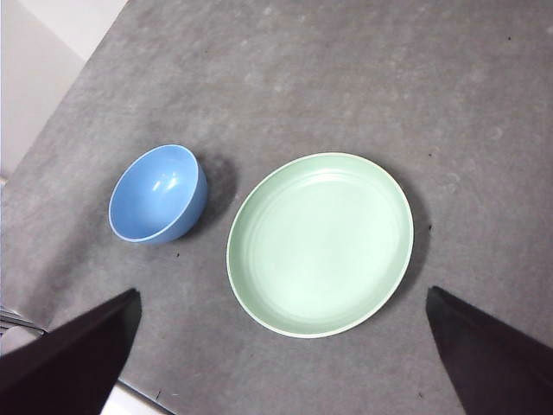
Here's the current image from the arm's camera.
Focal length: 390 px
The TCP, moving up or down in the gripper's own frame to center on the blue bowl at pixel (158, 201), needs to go 11 cm down.
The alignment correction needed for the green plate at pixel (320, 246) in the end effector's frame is 4 cm to the right and 11 cm down.
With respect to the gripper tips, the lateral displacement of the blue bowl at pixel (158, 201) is 17 cm to the left.
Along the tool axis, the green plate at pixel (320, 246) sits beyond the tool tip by 26 cm.
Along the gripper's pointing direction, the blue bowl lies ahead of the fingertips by 39 cm.
